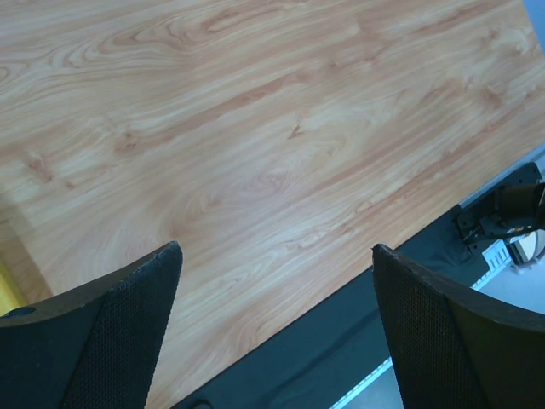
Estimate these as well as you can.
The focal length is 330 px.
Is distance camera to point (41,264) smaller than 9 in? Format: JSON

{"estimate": false}

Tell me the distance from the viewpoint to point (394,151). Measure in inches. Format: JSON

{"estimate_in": 18.5}

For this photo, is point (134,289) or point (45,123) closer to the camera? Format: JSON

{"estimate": "point (134,289)"}

